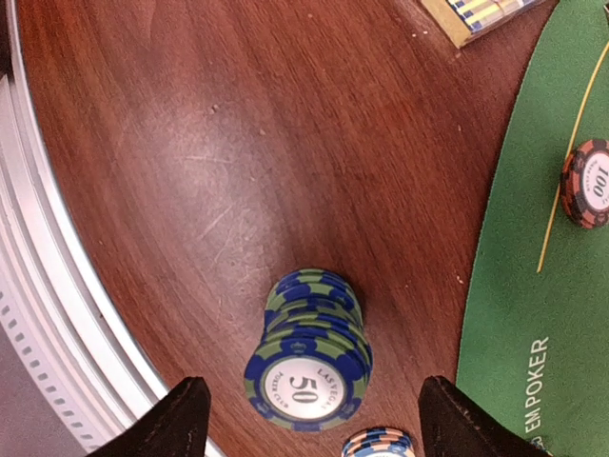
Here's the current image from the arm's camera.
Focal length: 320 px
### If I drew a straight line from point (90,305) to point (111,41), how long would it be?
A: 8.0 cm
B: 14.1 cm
B

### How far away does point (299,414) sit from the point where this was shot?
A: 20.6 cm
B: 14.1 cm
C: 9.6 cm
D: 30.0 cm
C

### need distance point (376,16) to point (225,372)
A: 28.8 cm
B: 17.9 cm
B

